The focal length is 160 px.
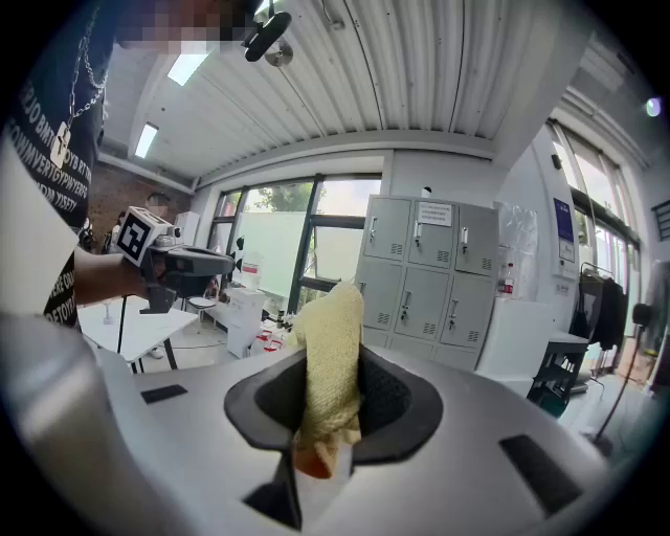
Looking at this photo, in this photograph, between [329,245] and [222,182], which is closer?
[329,245]

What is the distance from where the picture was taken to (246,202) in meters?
2.85

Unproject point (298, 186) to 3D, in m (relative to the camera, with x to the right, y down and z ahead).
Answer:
(-0.606, -1.283, 2.359)

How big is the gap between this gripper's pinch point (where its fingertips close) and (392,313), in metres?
0.94

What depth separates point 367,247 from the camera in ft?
3.45

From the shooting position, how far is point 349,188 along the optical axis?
6.661 ft

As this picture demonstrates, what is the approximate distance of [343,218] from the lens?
1.94m

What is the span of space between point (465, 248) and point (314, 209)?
184.7 centimetres

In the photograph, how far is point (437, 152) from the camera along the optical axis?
4.422 ft

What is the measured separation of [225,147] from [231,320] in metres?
2.82

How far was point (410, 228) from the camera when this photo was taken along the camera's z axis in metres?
0.96

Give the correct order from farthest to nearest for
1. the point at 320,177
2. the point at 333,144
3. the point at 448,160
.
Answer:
1. the point at 320,177
2. the point at 333,144
3. the point at 448,160

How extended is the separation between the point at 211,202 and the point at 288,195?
2.28m

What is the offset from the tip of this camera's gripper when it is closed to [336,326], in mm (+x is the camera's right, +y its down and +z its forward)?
(7, -18, -18)

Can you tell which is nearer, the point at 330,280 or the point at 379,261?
the point at 379,261

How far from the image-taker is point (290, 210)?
2.36 meters

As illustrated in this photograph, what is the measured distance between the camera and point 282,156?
1987mm

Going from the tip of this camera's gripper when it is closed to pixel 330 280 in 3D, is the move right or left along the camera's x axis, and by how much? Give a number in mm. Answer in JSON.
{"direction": "left", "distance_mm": 73}

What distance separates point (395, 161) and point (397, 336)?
68.38 inches

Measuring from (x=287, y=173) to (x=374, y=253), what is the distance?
6.999 ft

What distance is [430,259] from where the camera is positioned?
897 mm

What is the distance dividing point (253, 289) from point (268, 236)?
1.06 m

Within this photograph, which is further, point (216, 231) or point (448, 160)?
point (216, 231)

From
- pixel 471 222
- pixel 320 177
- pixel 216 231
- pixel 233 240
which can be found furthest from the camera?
pixel 216 231

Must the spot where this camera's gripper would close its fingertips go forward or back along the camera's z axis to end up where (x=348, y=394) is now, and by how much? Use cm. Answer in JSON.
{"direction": "back", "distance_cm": 2.3}

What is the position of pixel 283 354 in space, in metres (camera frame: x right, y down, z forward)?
(-0.031, 0.052, 0.084)

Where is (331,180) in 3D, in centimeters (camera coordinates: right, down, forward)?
(-7.5, -125.4, 214.5)
